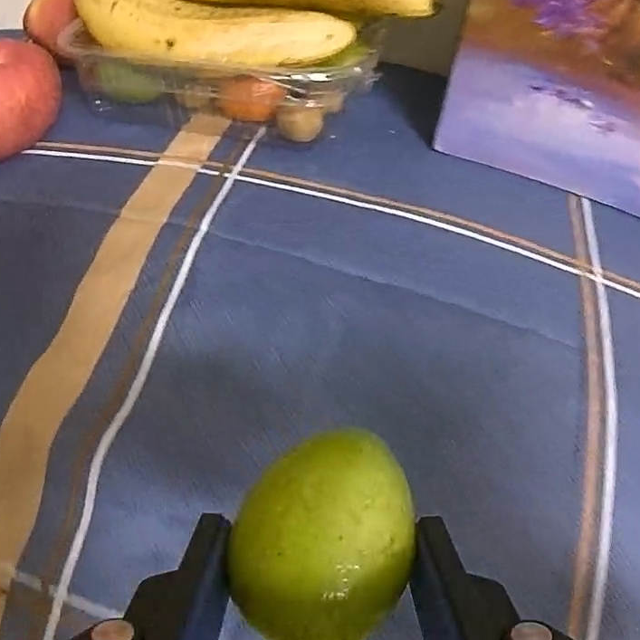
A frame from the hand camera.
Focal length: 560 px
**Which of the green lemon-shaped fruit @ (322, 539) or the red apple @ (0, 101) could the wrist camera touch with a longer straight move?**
The red apple.

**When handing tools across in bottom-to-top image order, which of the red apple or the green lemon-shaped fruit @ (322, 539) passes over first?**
The green lemon-shaped fruit.

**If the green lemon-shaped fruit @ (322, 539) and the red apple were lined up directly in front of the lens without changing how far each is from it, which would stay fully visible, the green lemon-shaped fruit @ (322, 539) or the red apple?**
The green lemon-shaped fruit.

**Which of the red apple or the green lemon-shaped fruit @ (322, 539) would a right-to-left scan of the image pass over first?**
The green lemon-shaped fruit.

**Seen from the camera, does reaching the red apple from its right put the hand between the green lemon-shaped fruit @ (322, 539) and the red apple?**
Yes.

